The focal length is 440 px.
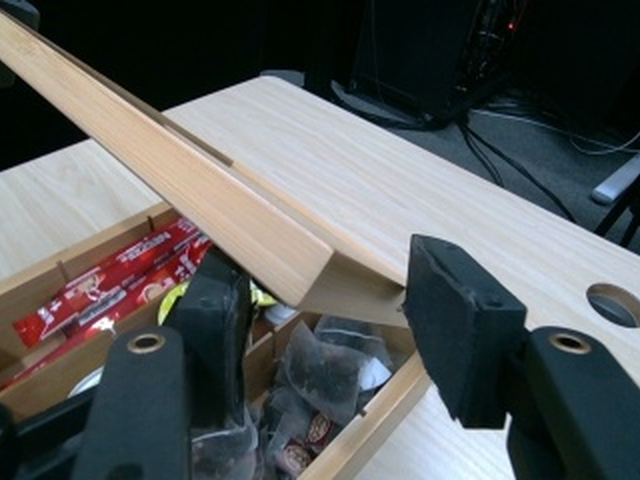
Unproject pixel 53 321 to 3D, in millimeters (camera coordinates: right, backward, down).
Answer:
(-159, -248, 48)

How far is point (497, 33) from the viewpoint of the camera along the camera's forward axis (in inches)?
71.63

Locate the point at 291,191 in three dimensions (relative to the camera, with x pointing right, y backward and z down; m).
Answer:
(-0.033, -0.477, -0.054)

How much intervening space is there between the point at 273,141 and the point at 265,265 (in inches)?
19.27

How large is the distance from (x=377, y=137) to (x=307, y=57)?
3.974 ft

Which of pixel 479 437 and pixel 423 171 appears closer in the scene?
pixel 479 437

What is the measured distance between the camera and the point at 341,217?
1.493ft

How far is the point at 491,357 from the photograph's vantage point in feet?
0.242

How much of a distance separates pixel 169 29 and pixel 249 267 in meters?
1.232

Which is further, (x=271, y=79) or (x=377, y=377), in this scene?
(x=271, y=79)

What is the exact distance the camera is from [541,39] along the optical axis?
1.773 metres

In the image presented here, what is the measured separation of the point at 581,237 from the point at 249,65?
3.984 feet

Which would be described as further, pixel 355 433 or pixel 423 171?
pixel 423 171

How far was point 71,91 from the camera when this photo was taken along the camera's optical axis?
4.52 inches

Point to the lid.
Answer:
(147,151)

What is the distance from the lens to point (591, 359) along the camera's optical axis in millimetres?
65

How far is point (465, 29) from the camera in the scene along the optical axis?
4.940 feet

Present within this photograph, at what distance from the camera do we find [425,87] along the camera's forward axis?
5.608 feet

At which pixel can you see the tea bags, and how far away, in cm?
(329, 369), 25.3 cm
